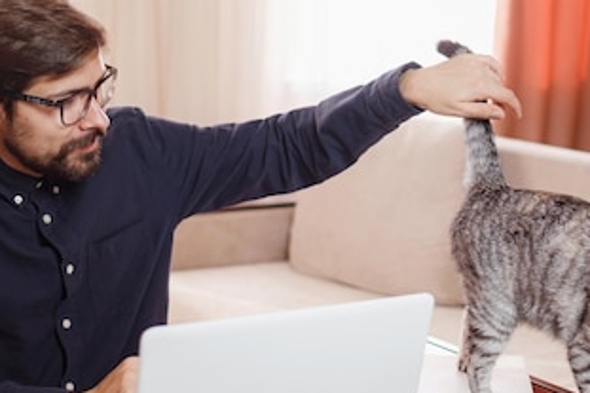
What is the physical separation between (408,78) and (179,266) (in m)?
1.89

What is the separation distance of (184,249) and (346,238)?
1.50ft

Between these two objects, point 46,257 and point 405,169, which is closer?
point 46,257

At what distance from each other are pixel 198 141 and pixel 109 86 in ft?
0.82

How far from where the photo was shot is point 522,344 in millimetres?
2771

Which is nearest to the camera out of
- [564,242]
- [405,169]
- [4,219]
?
[564,242]

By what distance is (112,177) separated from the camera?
177cm

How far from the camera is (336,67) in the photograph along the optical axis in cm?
397

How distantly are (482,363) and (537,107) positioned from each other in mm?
2867

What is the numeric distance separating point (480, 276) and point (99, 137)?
555 mm

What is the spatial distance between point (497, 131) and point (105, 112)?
8.77 feet

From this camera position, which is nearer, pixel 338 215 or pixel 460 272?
pixel 460 272

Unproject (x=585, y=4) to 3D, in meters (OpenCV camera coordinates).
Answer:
(1.02, -0.67, 4.31)

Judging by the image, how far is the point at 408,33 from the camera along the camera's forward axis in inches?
160

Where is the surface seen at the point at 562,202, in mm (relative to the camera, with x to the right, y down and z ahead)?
(314, 7, 1437)

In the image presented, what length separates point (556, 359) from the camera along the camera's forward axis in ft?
8.85

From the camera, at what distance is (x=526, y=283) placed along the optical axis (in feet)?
4.62

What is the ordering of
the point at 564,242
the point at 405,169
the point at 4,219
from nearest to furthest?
the point at 564,242, the point at 4,219, the point at 405,169

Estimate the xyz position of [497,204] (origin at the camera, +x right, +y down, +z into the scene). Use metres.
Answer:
(0.24, 0.01, 1.45)

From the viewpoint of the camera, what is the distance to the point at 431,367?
1667 mm

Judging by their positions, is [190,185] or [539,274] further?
[190,185]

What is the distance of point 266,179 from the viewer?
6.27 ft

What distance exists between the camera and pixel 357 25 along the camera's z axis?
157 inches
